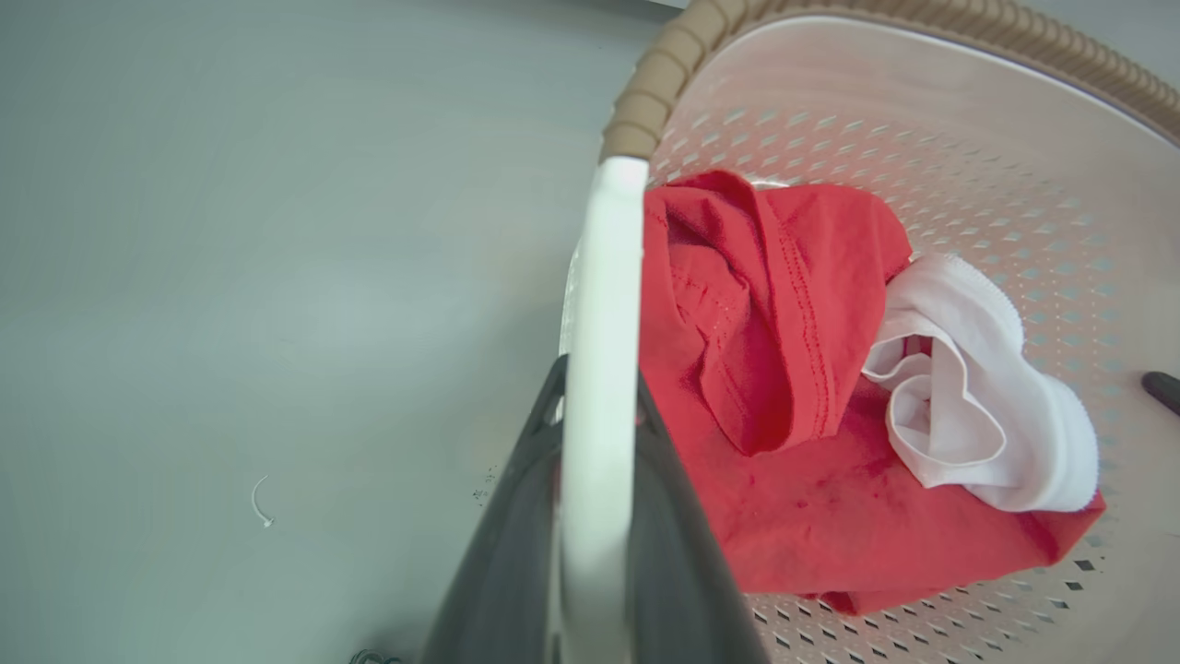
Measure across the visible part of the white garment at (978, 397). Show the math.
Real size: about 6.1 cm
Edges: (898, 454), (1028, 363)
Size in pixels = sqrt((1028 - 898)^2 + (454 - 363)^2) = 159 px
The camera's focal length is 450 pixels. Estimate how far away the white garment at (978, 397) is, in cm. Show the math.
Distance from the camera = focal length * real size / size in pixels = 450 * 6.1 / 159 = 17.3 cm
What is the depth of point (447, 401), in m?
0.36
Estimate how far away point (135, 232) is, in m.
0.32
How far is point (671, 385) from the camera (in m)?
0.17
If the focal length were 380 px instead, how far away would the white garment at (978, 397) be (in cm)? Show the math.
Distance from the camera = focal length * real size / size in pixels = 380 * 6.1 / 159 = 14.6 cm
